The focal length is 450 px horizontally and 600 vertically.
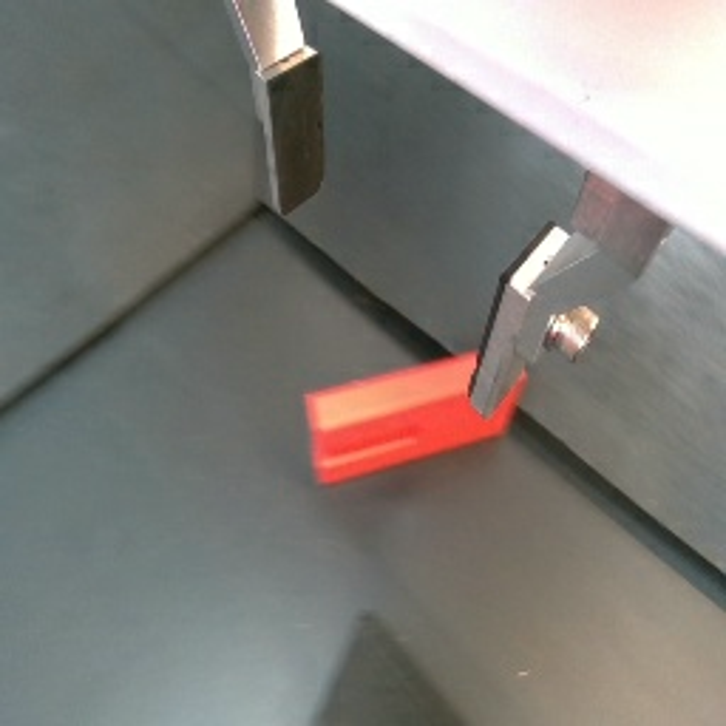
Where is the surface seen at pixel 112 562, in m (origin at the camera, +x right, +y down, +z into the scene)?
(-0.112, 0.069, 0.204)

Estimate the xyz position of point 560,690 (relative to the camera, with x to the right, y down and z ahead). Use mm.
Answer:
(84, 100, 180)

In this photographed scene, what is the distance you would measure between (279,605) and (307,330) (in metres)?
0.124

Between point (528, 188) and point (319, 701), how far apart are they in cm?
21.1

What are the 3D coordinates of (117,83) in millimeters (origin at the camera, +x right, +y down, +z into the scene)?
(-144, -129, 268)

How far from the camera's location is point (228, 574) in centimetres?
20.2

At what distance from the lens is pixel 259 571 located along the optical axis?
0.666ft

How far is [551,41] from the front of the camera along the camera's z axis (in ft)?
0.216

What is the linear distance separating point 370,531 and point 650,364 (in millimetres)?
146

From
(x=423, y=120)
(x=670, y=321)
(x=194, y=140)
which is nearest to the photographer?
(x=670, y=321)

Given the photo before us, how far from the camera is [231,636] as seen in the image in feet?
0.621

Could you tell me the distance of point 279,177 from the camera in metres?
0.163

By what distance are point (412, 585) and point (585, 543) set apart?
8.5 cm

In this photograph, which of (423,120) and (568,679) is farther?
(423,120)

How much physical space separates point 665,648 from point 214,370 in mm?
243

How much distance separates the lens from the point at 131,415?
0.243 metres

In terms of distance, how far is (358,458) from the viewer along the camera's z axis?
21.5cm

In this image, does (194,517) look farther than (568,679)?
Yes

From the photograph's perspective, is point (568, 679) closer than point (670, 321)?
Yes

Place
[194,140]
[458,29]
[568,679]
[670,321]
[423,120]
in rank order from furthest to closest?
[194,140], [423,120], [670,321], [568,679], [458,29]

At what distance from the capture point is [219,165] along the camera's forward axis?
305 mm

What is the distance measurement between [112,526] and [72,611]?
31 millimetres

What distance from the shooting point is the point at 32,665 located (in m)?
0.183
